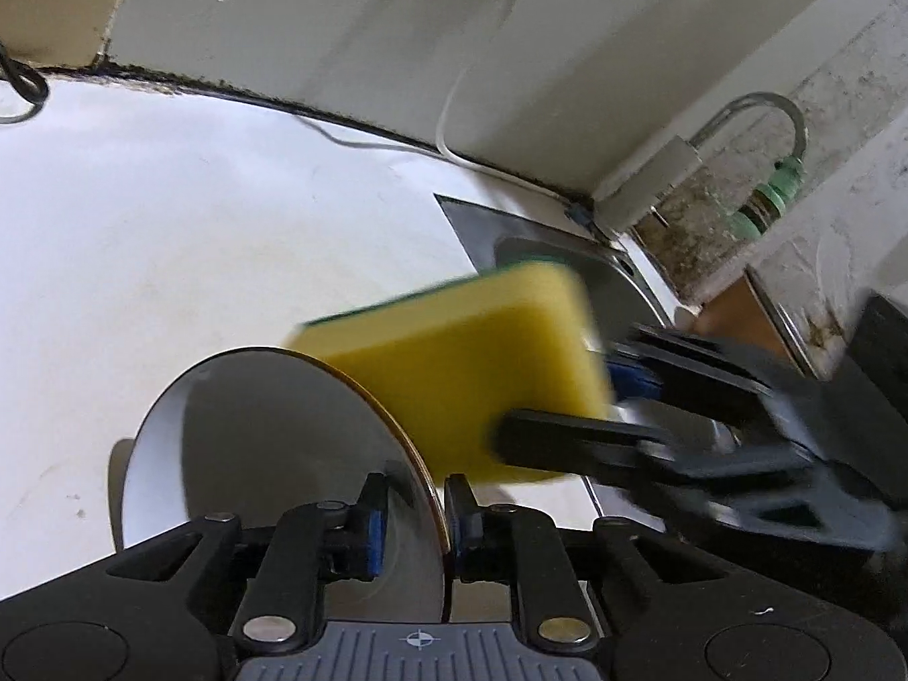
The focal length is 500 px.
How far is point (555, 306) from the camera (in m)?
0.14
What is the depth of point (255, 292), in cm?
25.3
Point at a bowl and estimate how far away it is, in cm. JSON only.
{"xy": [264, 453], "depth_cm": 15.1}
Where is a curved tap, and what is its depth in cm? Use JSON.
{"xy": [801, 133], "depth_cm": 39.6}
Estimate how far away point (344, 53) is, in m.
0.34
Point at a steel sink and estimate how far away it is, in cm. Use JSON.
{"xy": [617, 297], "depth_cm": 58.1}
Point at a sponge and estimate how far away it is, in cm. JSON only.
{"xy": [465, 366], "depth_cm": 14.2}
